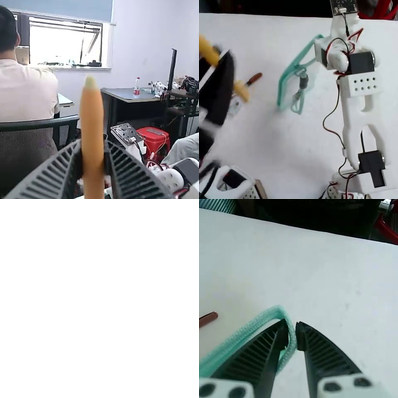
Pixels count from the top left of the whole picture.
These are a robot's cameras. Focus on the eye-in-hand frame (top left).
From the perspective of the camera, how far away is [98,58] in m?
2.880

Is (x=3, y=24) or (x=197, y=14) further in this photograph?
(x=197, y=14)

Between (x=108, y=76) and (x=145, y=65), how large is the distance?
60.5 centimetres

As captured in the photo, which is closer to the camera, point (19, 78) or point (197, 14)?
point (19, 78)

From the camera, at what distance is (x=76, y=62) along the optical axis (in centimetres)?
277.4

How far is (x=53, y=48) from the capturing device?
8.528 ft

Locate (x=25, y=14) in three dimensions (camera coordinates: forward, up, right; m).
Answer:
(2.219, 0.852, -0.749)

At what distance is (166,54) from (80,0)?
1529 mm

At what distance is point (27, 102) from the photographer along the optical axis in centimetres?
86.4

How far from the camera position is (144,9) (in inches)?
116.31

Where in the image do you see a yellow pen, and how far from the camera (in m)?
[91, 110], 0.115 m

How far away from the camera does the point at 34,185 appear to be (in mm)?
94

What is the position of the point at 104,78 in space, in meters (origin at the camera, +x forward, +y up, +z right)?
(2.930, 0.278, 0.071)

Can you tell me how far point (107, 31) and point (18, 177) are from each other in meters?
2.321

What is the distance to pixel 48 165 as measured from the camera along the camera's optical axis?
0.349 feet

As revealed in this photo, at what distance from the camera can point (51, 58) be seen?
2624 mm

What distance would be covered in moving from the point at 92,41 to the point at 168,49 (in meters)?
1.206

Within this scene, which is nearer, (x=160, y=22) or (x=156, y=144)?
(x=156, y=144)
